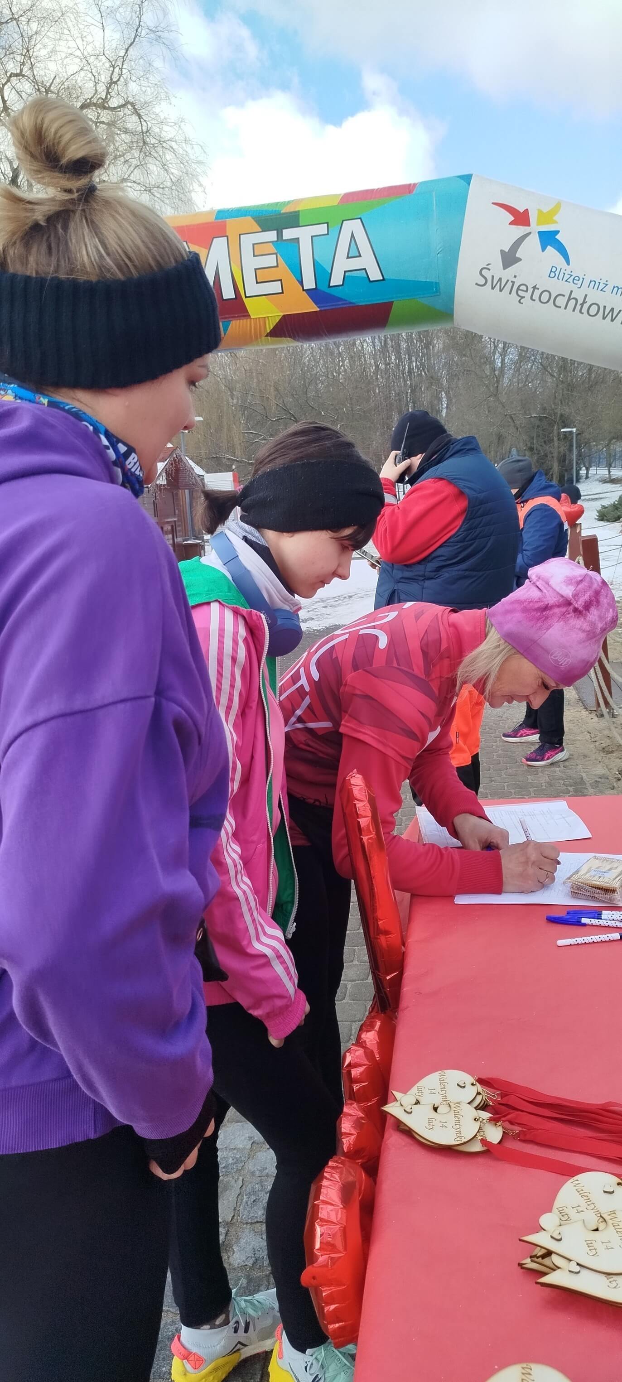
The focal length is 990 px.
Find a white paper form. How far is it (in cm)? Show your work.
Position in the image: (510, 821)
Edge pixels: (419, 827), (582, 821)
Size in pixels = sqrt((582 - 419)**2 + (827 - 821)**2) = 163 px
Real size ~ 30.7 cm
Depth = focal length * real size / size in pixels = 990 * 30.7 / 163 = 186.5 cm
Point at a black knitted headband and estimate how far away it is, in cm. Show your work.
Position in the image: (313, 496)
Edge pixels: (239, 502), (382, 491)
Size in pixels = sqrt((382 - 239)**2 + (502 - 491)**2) = 143 px
Real size ~ 20.8 cm
Depth = focal length * real size / size in pixels = 990 * 20.8 / 143 = 144.0 cm
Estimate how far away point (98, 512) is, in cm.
73.8
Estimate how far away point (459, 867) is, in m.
1.571
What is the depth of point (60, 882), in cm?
70.3
